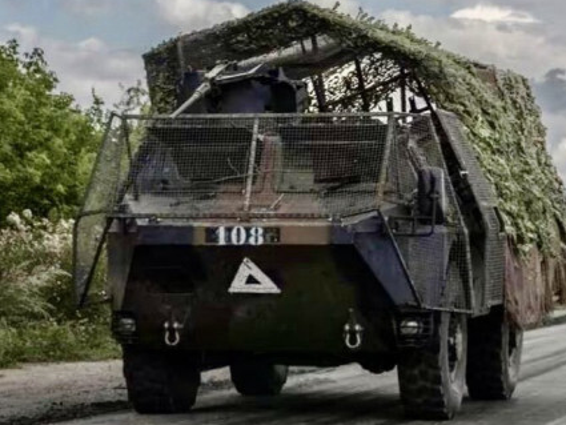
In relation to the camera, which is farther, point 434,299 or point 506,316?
point 506,316

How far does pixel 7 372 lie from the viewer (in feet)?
59.7

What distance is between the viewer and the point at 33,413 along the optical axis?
45.0 ft

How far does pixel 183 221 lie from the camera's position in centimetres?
1264

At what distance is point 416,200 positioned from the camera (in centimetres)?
1257

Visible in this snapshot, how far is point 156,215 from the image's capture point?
12.8 m

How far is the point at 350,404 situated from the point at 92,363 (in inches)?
223

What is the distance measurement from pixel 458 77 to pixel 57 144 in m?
22.8

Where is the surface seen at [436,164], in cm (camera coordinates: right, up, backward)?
(123, 39, -1335)

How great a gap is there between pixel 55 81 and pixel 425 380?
3538cm

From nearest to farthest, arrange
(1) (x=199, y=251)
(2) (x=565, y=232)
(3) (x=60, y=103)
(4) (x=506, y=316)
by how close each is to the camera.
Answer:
(1) (x=199, y=251) < (4) (x=506, y=316) < (2) (x=565, y=232) < (3) (x=60, y=103)

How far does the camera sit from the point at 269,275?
41.1 ft

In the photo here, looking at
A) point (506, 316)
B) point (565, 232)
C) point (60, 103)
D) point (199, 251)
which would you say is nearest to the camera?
point (199, 251)

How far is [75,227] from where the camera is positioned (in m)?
12.9

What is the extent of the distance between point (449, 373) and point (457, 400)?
0.29 m

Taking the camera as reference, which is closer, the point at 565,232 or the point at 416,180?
the point at 416,180

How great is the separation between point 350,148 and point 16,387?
5.18 metres

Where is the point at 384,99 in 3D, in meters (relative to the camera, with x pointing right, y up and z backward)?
(0.93, 1.05, -15.31)

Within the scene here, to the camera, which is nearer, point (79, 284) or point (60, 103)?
point (79, 284)

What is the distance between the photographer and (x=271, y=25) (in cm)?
1555

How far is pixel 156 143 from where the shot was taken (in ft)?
44.3

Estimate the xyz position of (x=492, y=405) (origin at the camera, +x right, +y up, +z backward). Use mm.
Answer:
(1926, -1779, -15251)

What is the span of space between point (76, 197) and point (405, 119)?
23.4 meters
